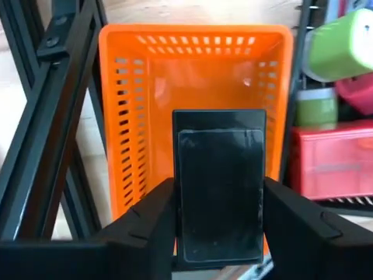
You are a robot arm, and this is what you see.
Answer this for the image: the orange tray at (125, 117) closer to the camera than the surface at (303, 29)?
no
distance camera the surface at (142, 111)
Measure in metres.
0.213 metres
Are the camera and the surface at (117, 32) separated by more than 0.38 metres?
no
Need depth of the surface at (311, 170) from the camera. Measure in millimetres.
155 millimetres
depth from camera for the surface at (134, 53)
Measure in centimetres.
18.8 centimetres
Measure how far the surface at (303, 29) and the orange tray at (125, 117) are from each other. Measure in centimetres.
13.1 centimetres
